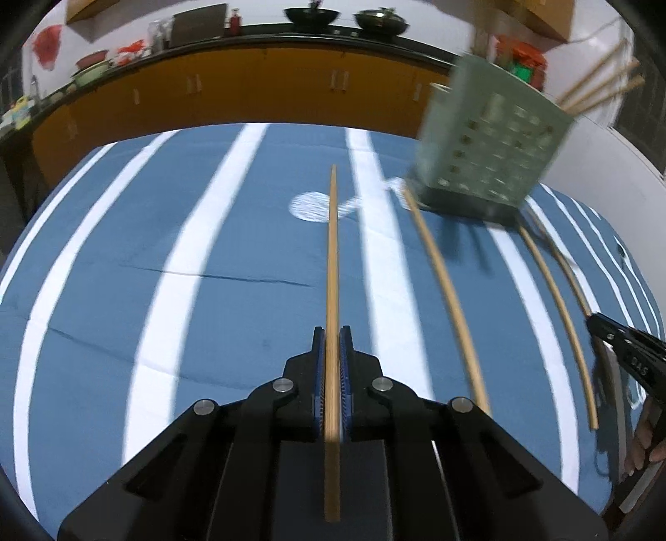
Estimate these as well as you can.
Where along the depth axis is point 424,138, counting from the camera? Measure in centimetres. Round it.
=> It's roughly 20 centimetres from the lens.
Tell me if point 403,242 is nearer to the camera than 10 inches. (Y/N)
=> Y
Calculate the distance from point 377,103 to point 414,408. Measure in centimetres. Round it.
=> About 144 centimetres.
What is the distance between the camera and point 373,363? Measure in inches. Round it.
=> Estimated at 4 inches.
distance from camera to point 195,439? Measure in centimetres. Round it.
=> Point 195,439 sits about 5 centimetres away.
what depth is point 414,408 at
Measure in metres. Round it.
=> Point 414,408 sits about 0.07 metres away.
